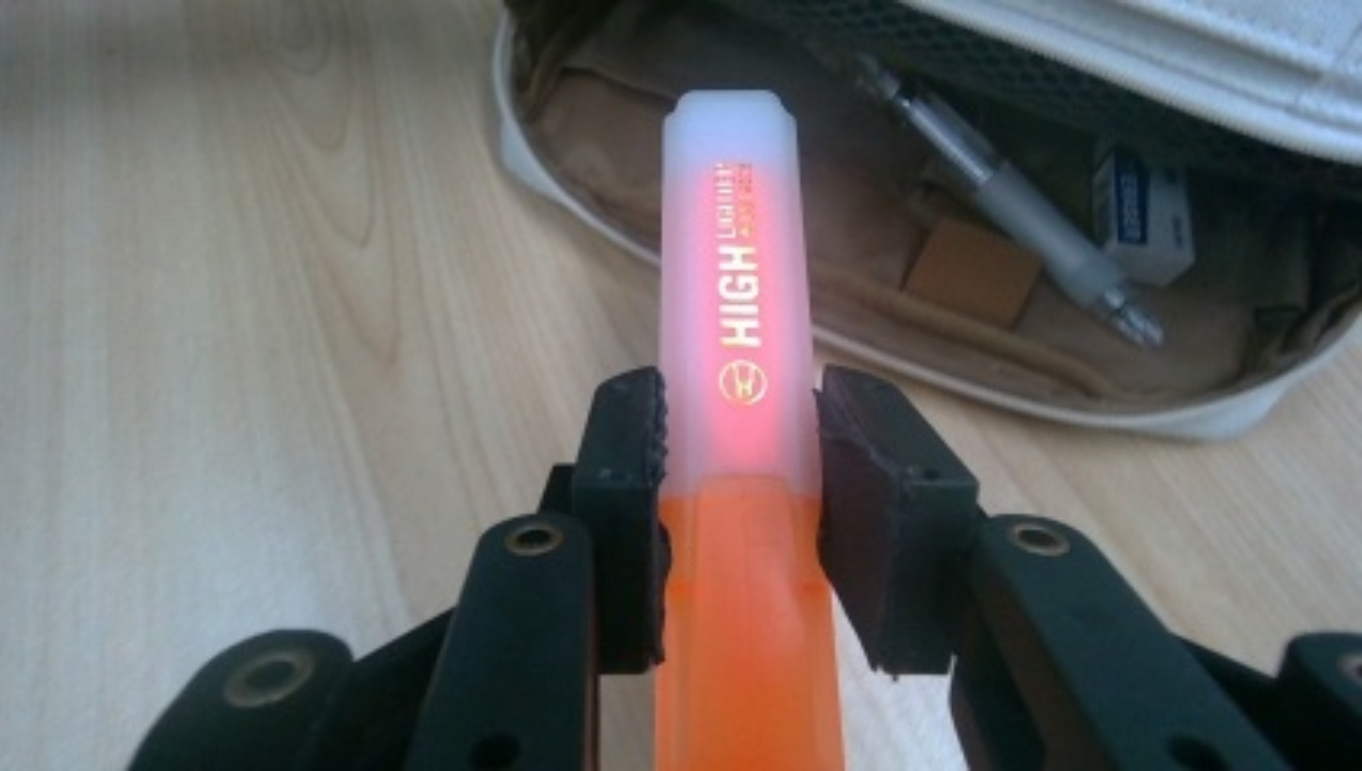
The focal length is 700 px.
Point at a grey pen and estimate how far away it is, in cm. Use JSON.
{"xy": [1084, 271], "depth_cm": 15.8}
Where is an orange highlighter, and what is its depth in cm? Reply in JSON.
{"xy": [750, 711], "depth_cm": 6.9}
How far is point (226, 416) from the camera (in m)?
0.167
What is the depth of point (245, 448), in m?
0.162
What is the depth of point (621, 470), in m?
0.071
